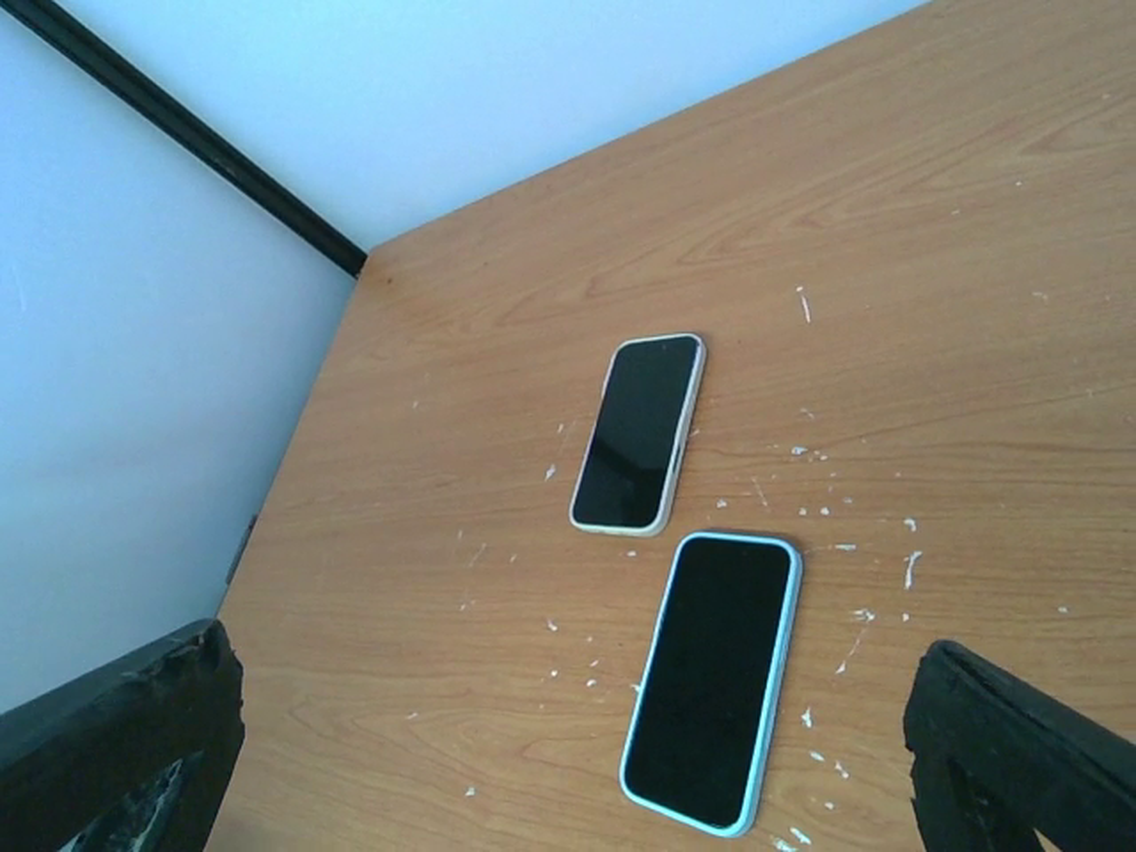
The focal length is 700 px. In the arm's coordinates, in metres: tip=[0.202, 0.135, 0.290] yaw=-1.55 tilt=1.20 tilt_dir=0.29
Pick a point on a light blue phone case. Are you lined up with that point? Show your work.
Light blue phone case: at (751, 799)
Where the gripper would land if it went straight down: (977, 839)
Gap right in the picture ≈ -0.090 m
Gap up in the picture ≈ 0.021 m
Picture right, in the arm's axes = (cos(yaw), sin(yaw)) = (cos(-1.55), sin(-1.55)) = (0.021, -1.000)
Picture up, in the arm's axes = (-sin(yaw), cos(yaw)) = (1.000, 0.021)
Move = gap right × picture right + gap up × picture up = -0.090 × (0.021, -1.000) + 0.021 × (1.000, 0.021) = (0.019, 0.090) m
Target = tip + move = (0.202, 0.135) + (0.019, 0.090) = (0.221, 0.225) m
Distance to move = √(0.019² + 0.090²) = 0.092 m
Lined up (within 0.02 m)? 0.092 ≥ 0.02, so no
